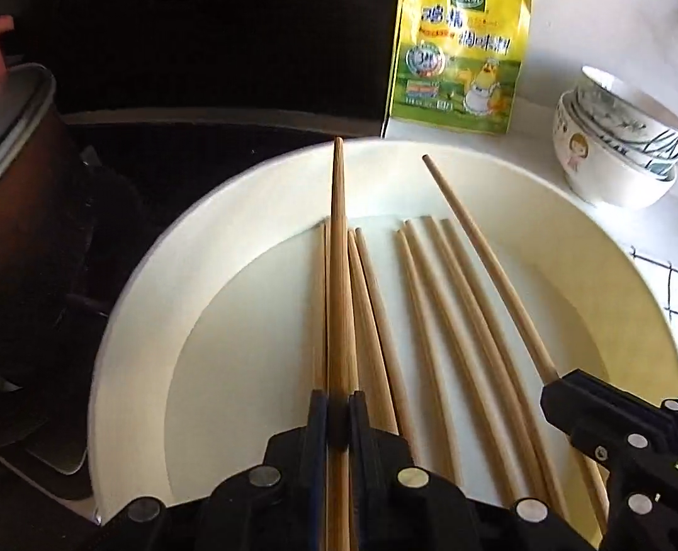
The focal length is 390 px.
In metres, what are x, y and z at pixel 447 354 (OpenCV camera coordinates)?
(0.060, 0.043, 0.204)

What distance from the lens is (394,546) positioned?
62mm

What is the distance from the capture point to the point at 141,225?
23.4 centimetres

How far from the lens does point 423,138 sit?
1.183 feet

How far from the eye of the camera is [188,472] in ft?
0.53

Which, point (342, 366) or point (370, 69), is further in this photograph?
point (370, 69)

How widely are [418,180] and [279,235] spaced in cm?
9.3

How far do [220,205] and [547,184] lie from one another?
18.9cm

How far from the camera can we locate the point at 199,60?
1.051ft

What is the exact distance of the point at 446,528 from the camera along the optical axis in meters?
0.06

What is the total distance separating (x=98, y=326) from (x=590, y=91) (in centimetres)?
39.7

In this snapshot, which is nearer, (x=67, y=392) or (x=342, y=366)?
(x=342, y=366)

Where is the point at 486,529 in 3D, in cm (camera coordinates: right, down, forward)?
(3.2, 5.3, 6.4)

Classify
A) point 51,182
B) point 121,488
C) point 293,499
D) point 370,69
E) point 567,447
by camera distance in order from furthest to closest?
point 370,69 > point 567,447 > point 51,182 > point 121,488 > point 293,499

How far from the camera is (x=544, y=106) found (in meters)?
0.35

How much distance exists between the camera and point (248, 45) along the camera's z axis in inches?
11.86

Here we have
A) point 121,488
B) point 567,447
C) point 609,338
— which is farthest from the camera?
point 609,338

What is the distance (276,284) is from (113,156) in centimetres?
27.4

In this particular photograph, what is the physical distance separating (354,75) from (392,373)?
0.851 feet

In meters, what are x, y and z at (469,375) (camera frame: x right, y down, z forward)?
(0.071, 0.053, 0.195)

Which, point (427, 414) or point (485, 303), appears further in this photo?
point (485, 303)

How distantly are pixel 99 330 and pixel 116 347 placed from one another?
68 mm

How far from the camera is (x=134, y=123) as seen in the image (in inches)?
14.93
